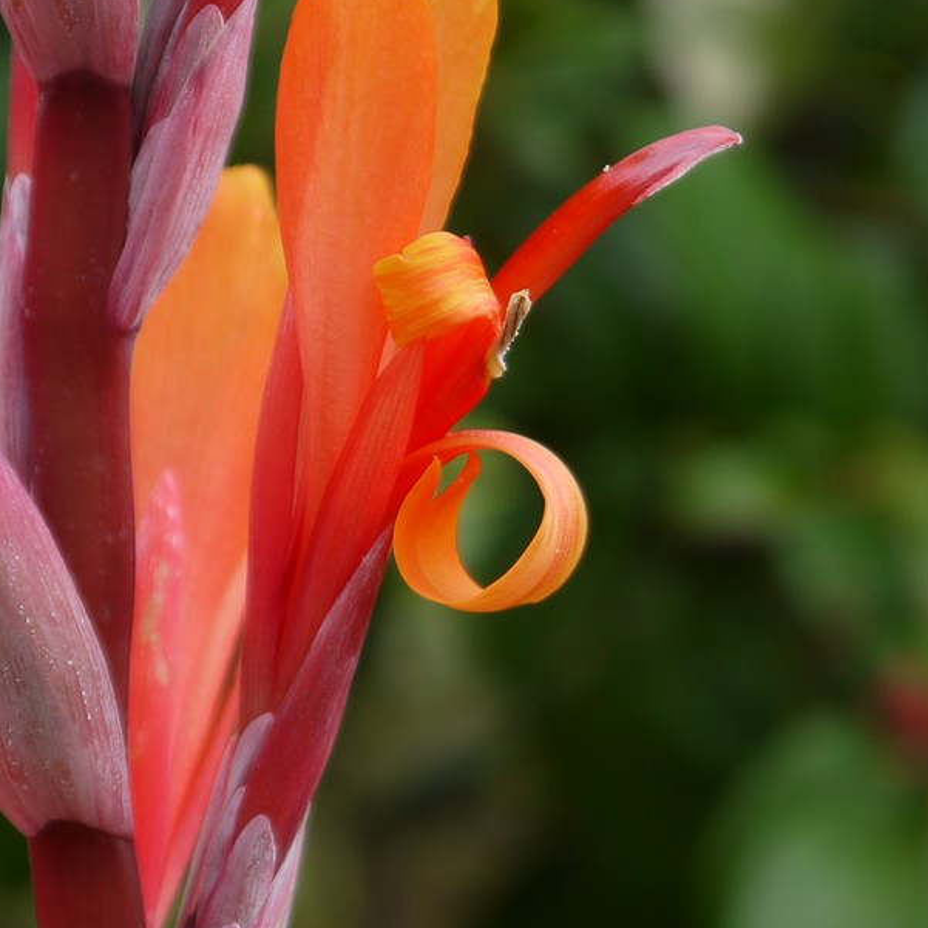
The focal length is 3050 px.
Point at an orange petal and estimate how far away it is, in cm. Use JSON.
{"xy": [204, 494], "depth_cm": 17.9}
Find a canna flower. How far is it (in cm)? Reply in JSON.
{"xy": [337, 399], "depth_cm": 16.3}
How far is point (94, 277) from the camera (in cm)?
16.1
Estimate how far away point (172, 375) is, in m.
0.180
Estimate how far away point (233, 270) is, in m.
0.183
